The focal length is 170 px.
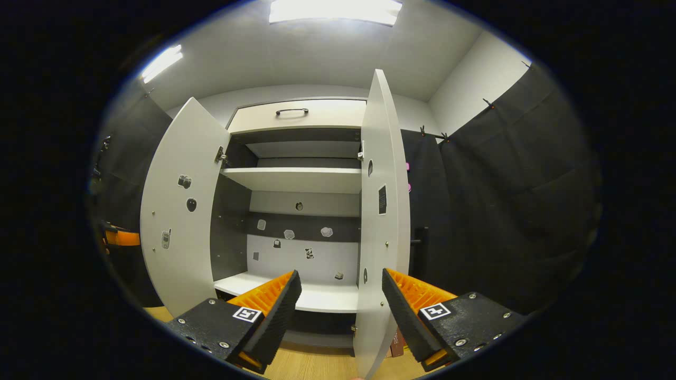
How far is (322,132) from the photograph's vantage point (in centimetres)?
53.0

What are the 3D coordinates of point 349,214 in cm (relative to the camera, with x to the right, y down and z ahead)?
(4.9, 10.3, 73.4)

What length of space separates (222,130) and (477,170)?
128.0cm

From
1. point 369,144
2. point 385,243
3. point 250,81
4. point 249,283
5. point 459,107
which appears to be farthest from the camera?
point 250,81

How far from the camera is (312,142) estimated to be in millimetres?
615

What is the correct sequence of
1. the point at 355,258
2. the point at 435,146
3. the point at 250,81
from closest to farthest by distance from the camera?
the point at 355,258, the point at 435,146, the point at 250,81

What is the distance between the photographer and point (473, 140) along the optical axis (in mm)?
771

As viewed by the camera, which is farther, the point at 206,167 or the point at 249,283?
the point at 249,283

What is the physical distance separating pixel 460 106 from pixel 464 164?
1.061 metres

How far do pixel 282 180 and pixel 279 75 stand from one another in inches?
82.55

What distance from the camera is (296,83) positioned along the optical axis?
1797 millimetres

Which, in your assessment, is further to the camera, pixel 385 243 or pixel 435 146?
pixel 435 146

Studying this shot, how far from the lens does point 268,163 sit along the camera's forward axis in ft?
2.500

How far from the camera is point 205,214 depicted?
1.323ft

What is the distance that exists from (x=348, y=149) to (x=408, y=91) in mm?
2064

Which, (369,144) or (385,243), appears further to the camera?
(369,144)

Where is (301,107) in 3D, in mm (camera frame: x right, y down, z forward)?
(-135, -354, 528)

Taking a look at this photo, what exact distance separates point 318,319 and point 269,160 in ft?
2.600

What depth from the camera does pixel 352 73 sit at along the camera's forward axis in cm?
162.4

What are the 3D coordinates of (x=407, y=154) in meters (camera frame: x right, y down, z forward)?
(0.474, -0.304, 1.071)

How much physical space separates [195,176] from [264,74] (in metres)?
2.190

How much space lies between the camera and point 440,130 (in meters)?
1.733

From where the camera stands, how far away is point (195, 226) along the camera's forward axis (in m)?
0.348
